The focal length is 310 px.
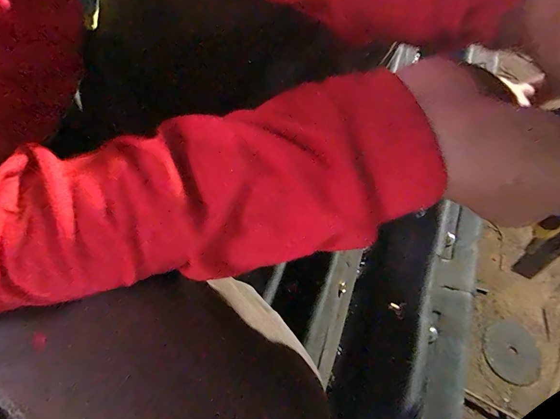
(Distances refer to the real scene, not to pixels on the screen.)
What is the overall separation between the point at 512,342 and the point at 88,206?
0.72m

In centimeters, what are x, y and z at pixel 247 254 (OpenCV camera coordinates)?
(-1.6, 2.1, 14.7)

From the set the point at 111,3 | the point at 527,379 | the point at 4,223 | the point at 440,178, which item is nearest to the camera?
the point at 440,178

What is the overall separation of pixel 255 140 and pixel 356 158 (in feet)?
0.14

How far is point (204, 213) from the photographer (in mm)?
133

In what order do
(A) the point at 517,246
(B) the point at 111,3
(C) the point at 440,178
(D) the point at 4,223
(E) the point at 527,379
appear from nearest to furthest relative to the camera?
1. (C) the point at 440,178
2. (D) the point at 4,223
3. (B) the point at 111,3
4. (E) the point at 527,379
5. (A) the point at 517,246

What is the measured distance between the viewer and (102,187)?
140 mm

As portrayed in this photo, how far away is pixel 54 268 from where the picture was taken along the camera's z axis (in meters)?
0.14

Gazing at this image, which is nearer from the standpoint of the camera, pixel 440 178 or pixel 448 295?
pixel 440 178

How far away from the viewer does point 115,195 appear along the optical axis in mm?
139

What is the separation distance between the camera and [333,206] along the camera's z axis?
0.418ft

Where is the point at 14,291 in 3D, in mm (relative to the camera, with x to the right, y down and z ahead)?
(-126, 39, 143)

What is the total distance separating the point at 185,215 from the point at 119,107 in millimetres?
245

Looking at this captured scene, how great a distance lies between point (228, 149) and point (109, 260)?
0.08 metres

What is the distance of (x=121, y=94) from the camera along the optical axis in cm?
31.3

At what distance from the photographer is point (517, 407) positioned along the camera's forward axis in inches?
20.96

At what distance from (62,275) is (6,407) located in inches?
22.52

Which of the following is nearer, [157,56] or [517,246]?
[157,56]

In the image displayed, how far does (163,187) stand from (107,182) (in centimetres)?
3.0

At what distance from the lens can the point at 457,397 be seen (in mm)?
297

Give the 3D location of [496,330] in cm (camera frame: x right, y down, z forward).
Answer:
(39.8, 22.3, 59.1)

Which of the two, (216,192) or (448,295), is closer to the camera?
(216,192)

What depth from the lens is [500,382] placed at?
1.802 ft
